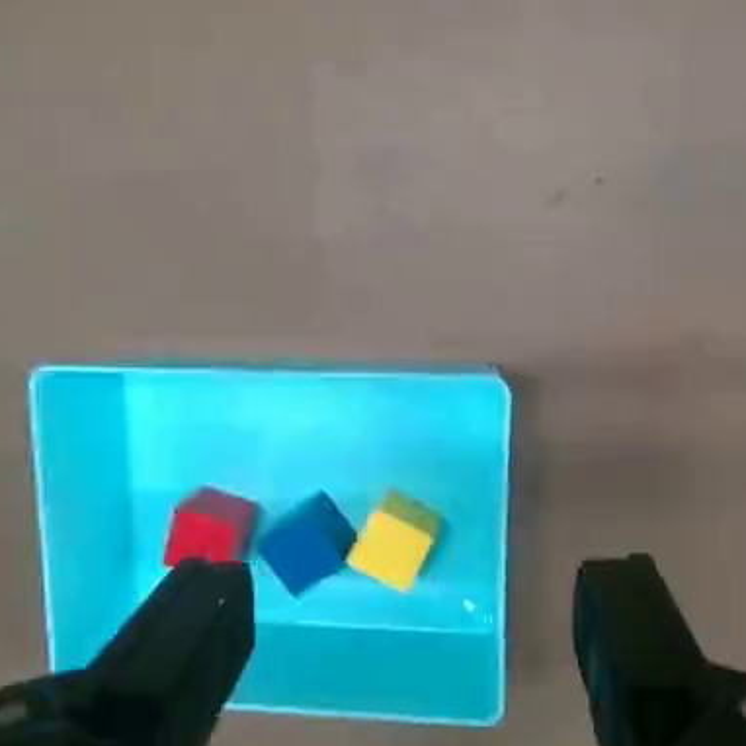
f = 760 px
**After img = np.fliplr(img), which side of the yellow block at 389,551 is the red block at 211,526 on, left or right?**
right

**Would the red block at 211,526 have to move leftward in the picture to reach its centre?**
no

